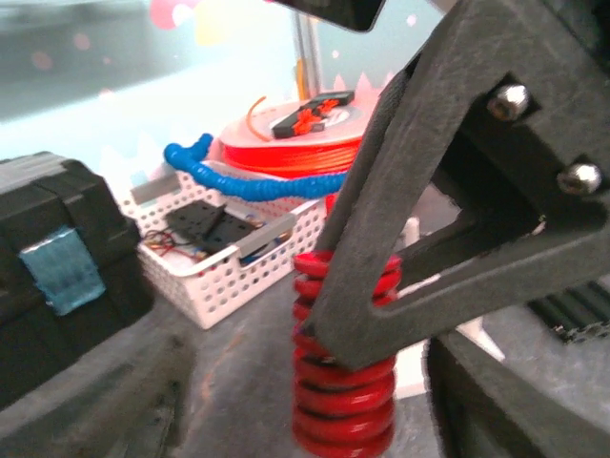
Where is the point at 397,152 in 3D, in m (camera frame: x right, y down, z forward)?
(0.018, -0.017, 0.076)

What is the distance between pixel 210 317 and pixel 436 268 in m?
0.317

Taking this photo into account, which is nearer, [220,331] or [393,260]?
[393,260]

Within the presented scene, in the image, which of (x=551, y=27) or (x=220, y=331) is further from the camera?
(x=220, y=331)

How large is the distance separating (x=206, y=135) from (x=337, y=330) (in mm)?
651

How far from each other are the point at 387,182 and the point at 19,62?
1.922 ft

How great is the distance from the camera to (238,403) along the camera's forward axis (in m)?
0.318

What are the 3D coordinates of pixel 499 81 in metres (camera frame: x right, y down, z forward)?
(0.039, -0.032, 0.077)

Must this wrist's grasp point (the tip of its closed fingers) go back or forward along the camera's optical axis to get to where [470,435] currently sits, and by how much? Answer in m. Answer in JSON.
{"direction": "back", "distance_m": 0.017}

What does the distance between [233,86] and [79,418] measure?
72.9 centimetres

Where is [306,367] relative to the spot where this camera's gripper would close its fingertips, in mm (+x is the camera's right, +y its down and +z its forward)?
(-2, 0, -3)

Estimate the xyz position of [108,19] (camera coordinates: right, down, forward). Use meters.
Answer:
(-0.291, -0.307, 0.527)

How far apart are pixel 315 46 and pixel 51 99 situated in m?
0.514

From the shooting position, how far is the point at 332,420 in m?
0.091

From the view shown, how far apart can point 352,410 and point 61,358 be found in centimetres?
39.4

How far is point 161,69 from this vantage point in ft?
1.965

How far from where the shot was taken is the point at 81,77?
0.518m

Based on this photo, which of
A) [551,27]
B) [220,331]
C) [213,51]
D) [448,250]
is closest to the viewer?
[551,27]

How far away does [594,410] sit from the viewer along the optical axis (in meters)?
0.263

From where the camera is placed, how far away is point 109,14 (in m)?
0.527

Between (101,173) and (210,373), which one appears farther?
(101,173)

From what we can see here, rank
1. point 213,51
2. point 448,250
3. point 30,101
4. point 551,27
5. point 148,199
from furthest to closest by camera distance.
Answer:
1. point 213,51
2. point 148,199
3. point 30,101
4. point 448,250
5. point 551,27

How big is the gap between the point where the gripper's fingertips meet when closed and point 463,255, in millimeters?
67

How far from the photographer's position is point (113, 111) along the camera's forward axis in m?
0.558

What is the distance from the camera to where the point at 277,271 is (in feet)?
1.494

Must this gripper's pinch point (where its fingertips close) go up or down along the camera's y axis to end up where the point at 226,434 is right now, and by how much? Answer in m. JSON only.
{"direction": "down", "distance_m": 0.126}

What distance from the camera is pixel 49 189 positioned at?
13.34 inches
